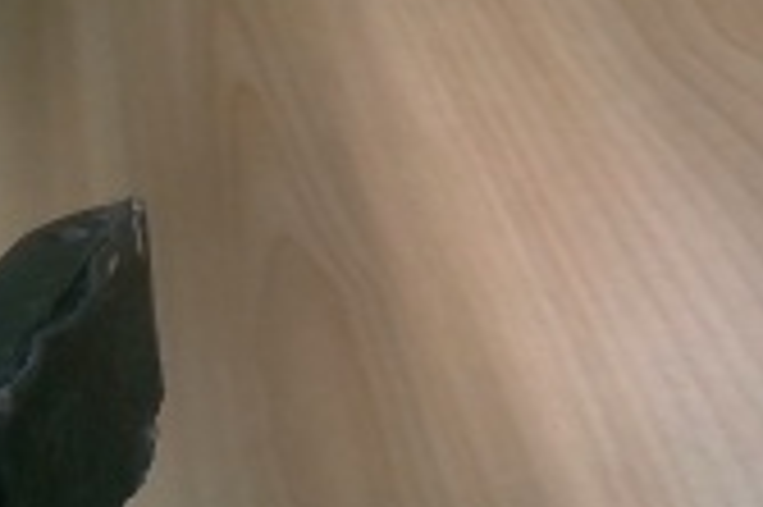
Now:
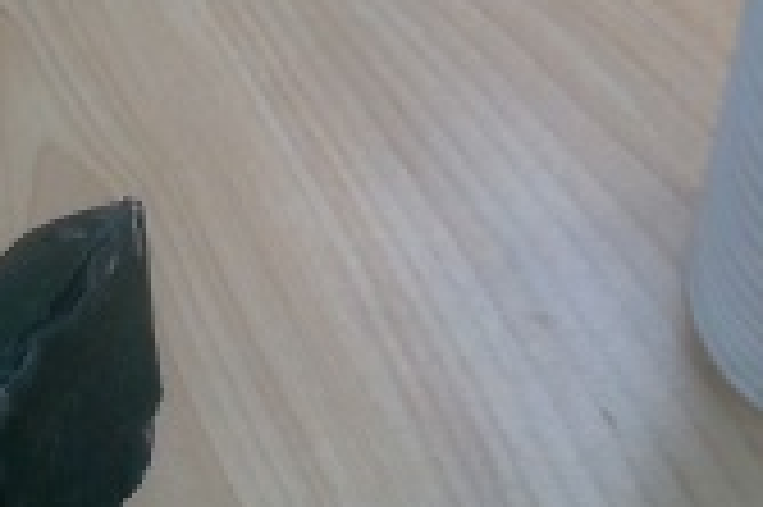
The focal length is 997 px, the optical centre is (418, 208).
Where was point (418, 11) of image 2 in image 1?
[676, 133]
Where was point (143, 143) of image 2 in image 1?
[379, 247]
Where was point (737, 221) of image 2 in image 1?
out of view
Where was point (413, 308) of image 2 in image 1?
[658, 475]
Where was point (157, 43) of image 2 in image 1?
[399, 138]
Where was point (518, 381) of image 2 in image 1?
out of view
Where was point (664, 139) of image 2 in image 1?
out of view
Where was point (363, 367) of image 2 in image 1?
out of view
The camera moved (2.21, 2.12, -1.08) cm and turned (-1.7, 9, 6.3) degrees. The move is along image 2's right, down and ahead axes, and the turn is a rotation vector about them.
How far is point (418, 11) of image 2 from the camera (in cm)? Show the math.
Same point in image 1: (676, 133)
Lens distortion: small
With the camera's turn undone = (676, 133) rotated by (1.7, -9, -6.3) degrees = (504, 87)
Disparity in x = 504 − 418 = 86 px
Pixels from centre = 504 − 418 = 86 px
Depth = (focal length × move right − pixels from centre × move ahead) ÷ disparity = (997 × 2.21 − 86 × (-1.08)) ÷ 86 = (2203.37 − (-92.88)) ÷ 86 = 2296.25 ÷ 86 = 26.7 cm
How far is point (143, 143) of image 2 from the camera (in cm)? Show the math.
Same point in image 1: (379, 247)
Lens distortion: small
With the camera's turn undone = (379, 247) rotated by (1.7, -9, -6.3) degrees = (223, 231)
Disparity in y = 231 − 143 = 88 px
Pixels from centre = 231 − 208 = 23 px
Depth = (focal length × move down − pixels from centre × move ahead) ÷ disparity = (997 × 2.12 − 23 × (-1.08)) ÷ 88 = (2113.64 − (-24.84)) ÷ 88 = 2138.48 ÷ 88 = 24.3 cm
